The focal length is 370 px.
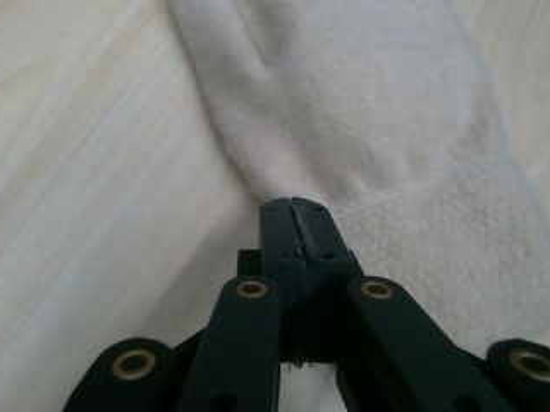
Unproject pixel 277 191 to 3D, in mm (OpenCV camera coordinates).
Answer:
(1, -4, 107)

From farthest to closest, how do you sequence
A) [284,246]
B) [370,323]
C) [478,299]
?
[478,299], [284,246], [370,323]

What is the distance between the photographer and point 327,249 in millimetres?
82

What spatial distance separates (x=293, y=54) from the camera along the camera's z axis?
0.135 m

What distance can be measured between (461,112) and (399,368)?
114 mm

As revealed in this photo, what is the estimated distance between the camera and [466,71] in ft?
0.508

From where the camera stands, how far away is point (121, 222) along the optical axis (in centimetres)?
11.4

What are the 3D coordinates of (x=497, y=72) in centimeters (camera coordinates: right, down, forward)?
(9.3, -5.6, 16.0)

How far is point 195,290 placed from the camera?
11.2 cm

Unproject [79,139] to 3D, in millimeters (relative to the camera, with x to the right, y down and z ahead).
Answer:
(-64, -22, 119)

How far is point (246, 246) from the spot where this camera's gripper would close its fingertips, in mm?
15

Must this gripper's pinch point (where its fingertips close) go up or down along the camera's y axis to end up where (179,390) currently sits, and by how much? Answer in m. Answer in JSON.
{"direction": "down", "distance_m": 0.021}

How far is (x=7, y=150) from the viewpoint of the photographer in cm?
11.4

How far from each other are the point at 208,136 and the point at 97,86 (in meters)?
0.043

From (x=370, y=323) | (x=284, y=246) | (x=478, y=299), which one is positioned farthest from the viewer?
(x=478, y=299)

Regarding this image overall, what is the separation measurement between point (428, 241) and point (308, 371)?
0.050m

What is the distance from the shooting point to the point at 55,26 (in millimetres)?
130

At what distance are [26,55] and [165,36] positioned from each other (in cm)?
4.8

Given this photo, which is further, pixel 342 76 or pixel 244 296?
pixel 342 76

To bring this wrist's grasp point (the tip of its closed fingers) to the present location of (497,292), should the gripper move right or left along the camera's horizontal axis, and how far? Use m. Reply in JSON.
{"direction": "right", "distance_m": 0.058}

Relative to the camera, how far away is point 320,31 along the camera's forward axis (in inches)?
5.68

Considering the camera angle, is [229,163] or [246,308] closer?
[246,308]

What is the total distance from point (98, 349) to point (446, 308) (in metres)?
0.096

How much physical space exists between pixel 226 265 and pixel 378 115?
7.5cm

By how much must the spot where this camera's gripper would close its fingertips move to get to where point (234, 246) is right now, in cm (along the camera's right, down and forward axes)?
(-1.7, 0.5, 0.5)

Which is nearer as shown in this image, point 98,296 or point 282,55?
point 98,296

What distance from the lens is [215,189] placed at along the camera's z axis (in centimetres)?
12.3
